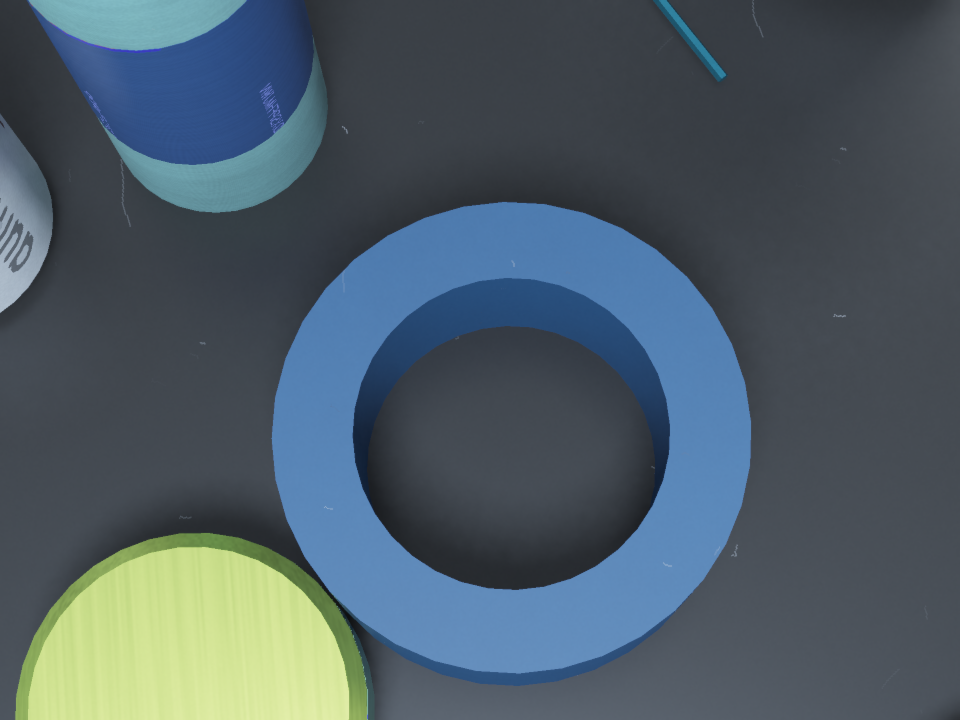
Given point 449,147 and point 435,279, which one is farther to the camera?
point 449,147

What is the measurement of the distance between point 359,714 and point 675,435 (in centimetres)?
10.1

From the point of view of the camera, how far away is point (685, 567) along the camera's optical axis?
1.475 feet

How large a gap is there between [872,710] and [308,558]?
0.498 ft

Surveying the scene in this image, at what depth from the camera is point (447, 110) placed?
527mm

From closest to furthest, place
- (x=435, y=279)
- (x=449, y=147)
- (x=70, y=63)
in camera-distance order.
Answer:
1. (x=70, y=63)
2. (x=435, y=279)
3. (x=449, y=147)

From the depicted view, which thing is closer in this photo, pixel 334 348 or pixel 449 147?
pixel 334 348

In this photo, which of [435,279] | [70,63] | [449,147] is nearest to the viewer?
[70,63]

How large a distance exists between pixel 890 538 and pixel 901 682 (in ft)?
0.122

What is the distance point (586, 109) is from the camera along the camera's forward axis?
0.527 metres

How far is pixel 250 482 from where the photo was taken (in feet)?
1.655

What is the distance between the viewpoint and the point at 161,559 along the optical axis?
46.5 cm

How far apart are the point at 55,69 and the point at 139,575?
0.503 ft

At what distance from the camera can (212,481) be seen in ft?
1.656

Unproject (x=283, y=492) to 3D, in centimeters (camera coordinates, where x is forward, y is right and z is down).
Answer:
(45.5, -4.7, 3.2)

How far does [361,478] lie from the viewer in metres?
0.471

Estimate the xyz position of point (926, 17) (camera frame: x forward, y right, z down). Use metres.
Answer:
(0.531, 0.124, -0.095)

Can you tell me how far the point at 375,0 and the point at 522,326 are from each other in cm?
10.3

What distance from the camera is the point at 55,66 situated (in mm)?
532

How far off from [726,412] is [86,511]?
17.1cm

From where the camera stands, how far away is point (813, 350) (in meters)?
0.510

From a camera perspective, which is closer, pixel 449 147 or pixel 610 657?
pixel 610 657

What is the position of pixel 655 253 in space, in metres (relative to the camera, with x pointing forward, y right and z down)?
(0.467, 0.043, -0.026)
